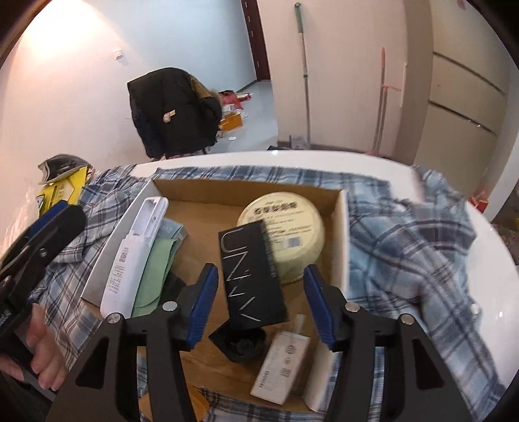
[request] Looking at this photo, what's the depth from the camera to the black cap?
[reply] It's 10.8 cm away.
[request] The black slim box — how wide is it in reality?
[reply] I'd estimate 3.4 cm.
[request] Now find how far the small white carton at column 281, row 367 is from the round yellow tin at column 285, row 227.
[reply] Close to 9.9 cm.
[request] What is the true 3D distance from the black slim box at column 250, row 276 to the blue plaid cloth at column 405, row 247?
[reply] Approximately 14.9 cm.
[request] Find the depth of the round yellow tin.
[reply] It's about 15.1 cm away.
